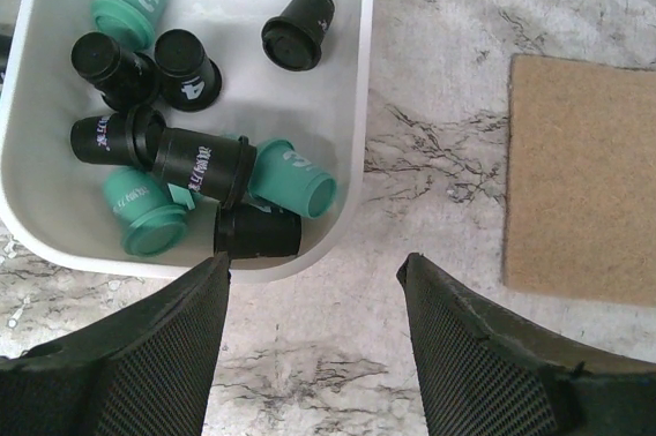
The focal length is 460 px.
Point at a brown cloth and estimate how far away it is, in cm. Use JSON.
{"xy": [589, 234], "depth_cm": 26.5}
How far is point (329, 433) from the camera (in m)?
0.245
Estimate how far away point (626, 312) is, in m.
0.267
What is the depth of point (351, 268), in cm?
26.1
